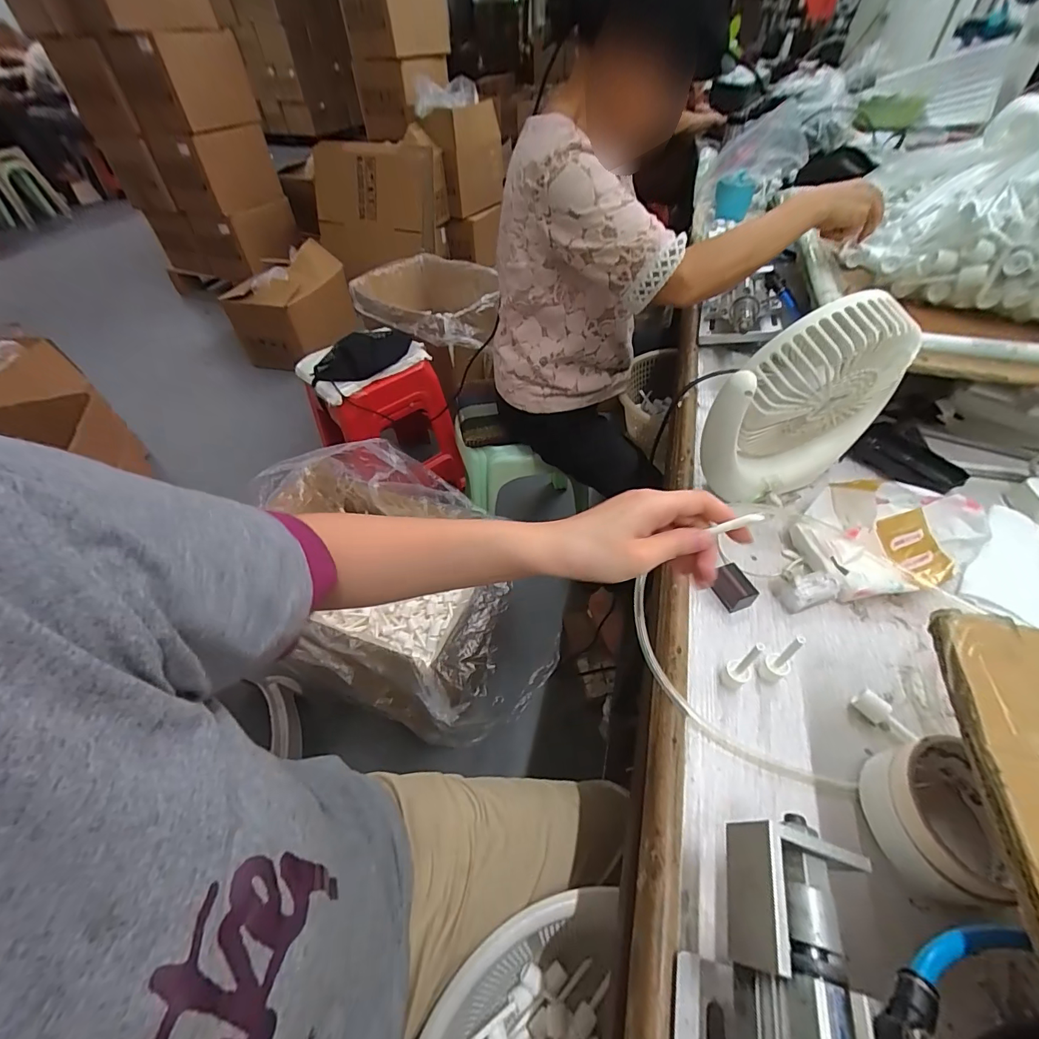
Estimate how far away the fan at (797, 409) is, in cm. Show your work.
Edge pixels: (708, 487), (904, 308)
True span ≈ 25.8 cm
Apparent span = sqrt((904 - 708)^2 + (487 - 308)^2) = 265 px
Focal length ≈ 450 px
Depth = focal length * true span / apparent span = 450 * 25.8 / 265 = 43.8 cm
